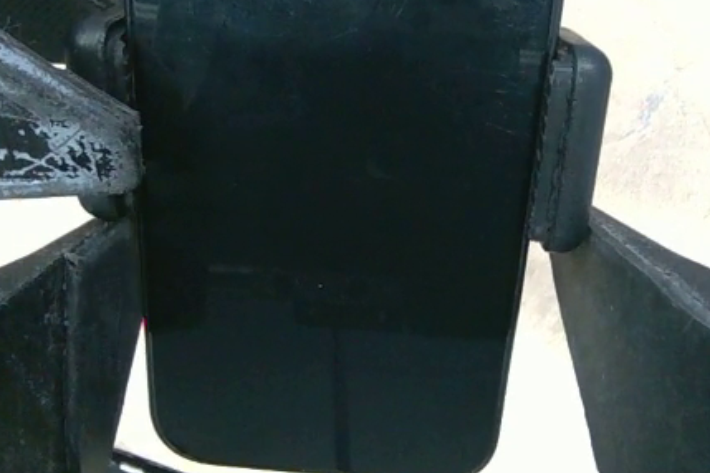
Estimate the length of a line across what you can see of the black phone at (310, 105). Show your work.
Physical span ≈ 6.7 cm
Opposite edges: (136, 105), (542, 105)
Span in pixels = 542 − 136 = 406 px
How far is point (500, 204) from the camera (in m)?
0.123
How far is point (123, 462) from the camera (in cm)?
36.2
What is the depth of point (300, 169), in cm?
12.4
